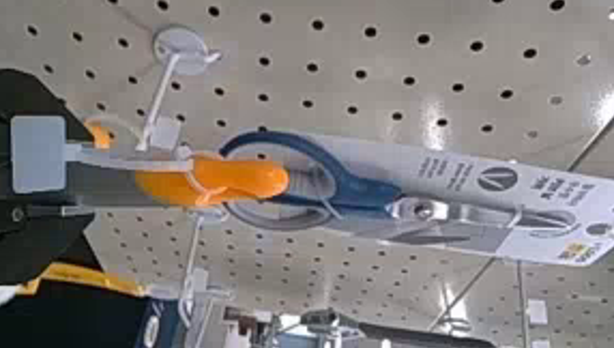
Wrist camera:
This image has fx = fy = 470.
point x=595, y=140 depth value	30.4 cm
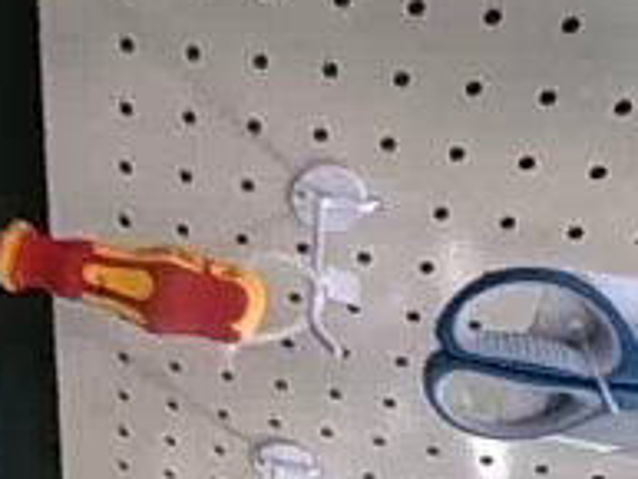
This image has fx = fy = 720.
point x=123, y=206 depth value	33.5 cm
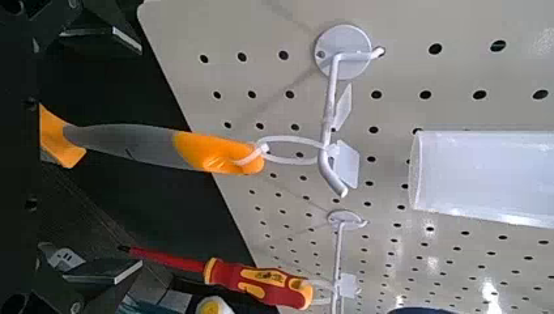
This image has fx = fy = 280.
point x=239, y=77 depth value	20.0 cm
